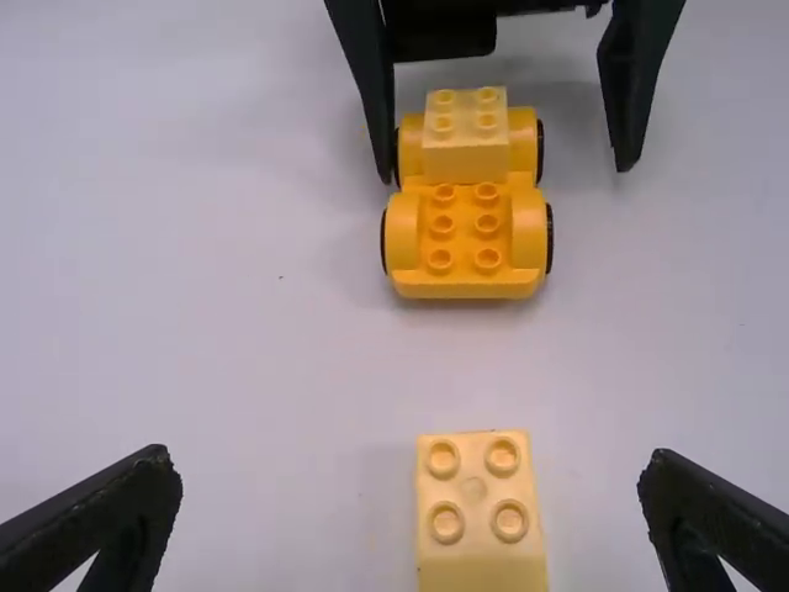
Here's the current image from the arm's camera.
<question>Align with the pale yellow block located at [466, 122]: left or right?</question>
<answer>right</answer>
<question>how far till the fingertips are even with the pale yellow block located at [466, 122]</question>
<answer>~12.3 centimetres</answer>
